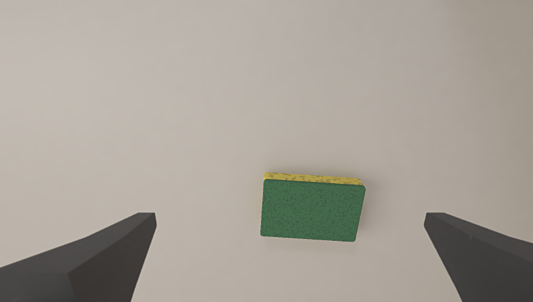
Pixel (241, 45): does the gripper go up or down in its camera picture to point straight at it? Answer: up
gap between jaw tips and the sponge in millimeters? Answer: 217
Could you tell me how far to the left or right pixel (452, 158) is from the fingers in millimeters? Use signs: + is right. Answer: +199
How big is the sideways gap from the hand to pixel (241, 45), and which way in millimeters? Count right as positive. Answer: -32
